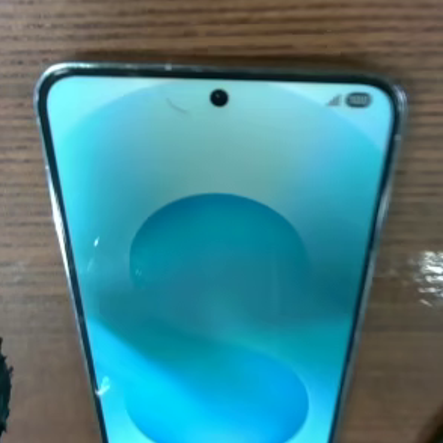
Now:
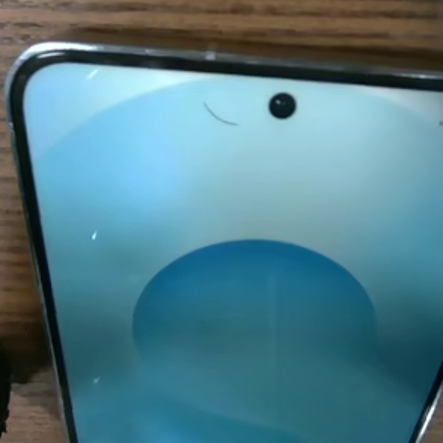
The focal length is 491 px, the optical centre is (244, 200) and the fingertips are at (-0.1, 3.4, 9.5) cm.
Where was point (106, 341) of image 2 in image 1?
[111, 280]
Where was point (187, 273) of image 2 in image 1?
[164, 222]
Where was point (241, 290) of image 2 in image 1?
[203, 231]
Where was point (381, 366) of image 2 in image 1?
[314, 286]
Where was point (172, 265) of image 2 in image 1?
[153, 216]
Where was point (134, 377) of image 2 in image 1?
[134, 308]
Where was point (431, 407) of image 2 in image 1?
[359, 322]
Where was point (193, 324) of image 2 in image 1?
[172, 260]
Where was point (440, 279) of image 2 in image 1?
[344, 218]
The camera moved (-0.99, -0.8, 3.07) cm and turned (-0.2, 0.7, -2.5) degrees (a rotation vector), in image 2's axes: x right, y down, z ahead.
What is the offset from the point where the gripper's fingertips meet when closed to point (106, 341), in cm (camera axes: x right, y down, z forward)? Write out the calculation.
In image 1: (111, 280)
Lens distortion: small
With the camera's turn undone = (111, 280) rotated by (0.2, -0.7, 2.5) degrees = (101, 272)
Shift in y = 272 - 341 = -69 px
Pixels from centre = 272 - 200 = 72 px
Depth = (focal length · move down - pixels from centre · move ahead) / shift = (491 · (-0.8) - 72 · 3.07) / (-69) = (-392.8 - 221.04) / (-69) = -613.84 / (-69) = 8.9 cm
Right of the camera = (x - centre x) · depth / focal length = (106 - 244) · 8.9 / 491 = -2.5 cm
Down from the camera = (y - centre y) · depth / focal length = (341 - 200) · 8.9 / 491 = 2.6 cm
Offset = (right, down, depth) - fingertips = (-2.5, 2.6, 8.9) - (-0.1, 3.4, 9.5) = (-2.4, -0.8, -0.6) cm
Would the fingertips close on that exact spot? maybe
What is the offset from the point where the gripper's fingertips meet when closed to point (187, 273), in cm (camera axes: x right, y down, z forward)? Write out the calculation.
In image 1: (164, 222)
Lens distortion: small
With the camera's turn undone = (164, 222) rotated by (0.2, -0.7, 2.5) degrees = (157, 217)
Shift in y = 217 - 273 = -56 px
Pixels from centre = 217 - 200 = 17 px
Depth = (focal length · move down - pixels from centre · move ahead) / shift = (491 · (-0.8) - 17 · 3.07) / (-56) = (-392.8 - 52.19) / (-56) = -444.99 / (-56) = 7.9 cm
Right of the camera = (x - centre x) · depth / focal length = (187 - 244) · 7.9 / 491 = -0.9 cm
Down from the camera = (y - centre y) · depth / focal length = (273 - 200) · 7.9 / 491 = 1.2 cm
Offset = (right, down, depth) - fingertips = (-0.9, 1.2, 7.9) - (-0.1, 3.4, 9.5) = (-0.8, -2.2, -1.6) cm
Would the fingertips close on that exact spot? no
